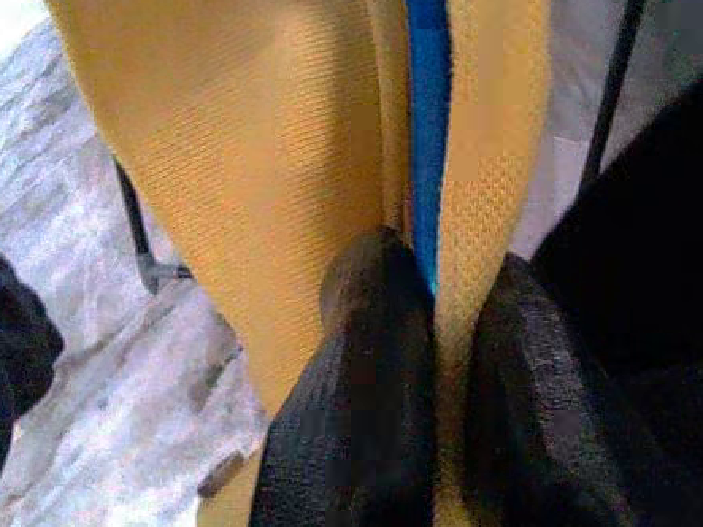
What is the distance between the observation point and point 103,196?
3.134 feet

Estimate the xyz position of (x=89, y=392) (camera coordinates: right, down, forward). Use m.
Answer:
(-0.326, 0.161, 0.816)

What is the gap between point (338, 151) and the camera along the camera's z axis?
11.0 cm

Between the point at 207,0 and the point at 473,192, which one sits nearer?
the point at 473,192

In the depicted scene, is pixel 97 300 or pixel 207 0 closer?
pixel 207 0

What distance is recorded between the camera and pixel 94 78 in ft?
0.372

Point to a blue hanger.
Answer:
(422, 67)

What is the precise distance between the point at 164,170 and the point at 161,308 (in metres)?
0.784

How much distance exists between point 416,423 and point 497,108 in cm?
3.3

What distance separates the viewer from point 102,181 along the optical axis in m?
0.968

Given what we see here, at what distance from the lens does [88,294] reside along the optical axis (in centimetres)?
87.9

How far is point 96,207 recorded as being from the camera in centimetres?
94.7

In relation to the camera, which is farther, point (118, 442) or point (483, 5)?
point (118, 442)

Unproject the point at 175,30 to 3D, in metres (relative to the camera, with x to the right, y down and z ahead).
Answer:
(-0.030, -0.040, 0.112)

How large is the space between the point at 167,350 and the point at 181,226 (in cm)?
75.7

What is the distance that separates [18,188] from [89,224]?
0.137 meters

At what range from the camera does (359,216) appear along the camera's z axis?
0.364 ft

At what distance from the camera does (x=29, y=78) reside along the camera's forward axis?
3.523ft
